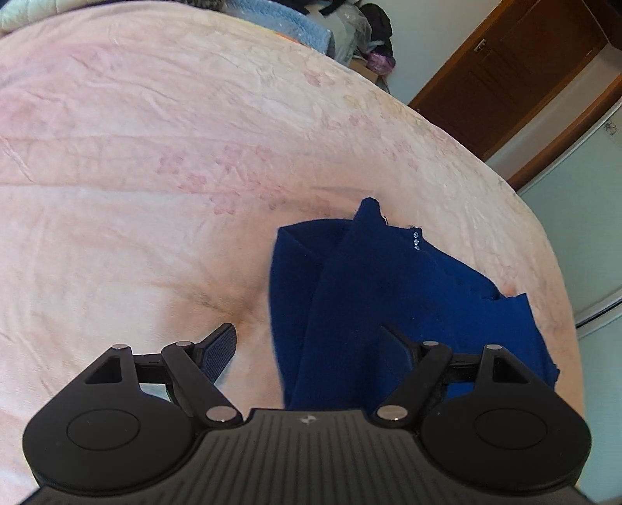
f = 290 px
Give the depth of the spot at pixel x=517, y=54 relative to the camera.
135.0cm
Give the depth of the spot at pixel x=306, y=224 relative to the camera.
20.4cm
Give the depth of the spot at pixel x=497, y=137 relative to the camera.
198.0cm
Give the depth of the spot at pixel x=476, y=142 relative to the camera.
207.1cm
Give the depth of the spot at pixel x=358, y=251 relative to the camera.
21.0cm
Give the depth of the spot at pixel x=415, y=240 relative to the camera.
27.0cm
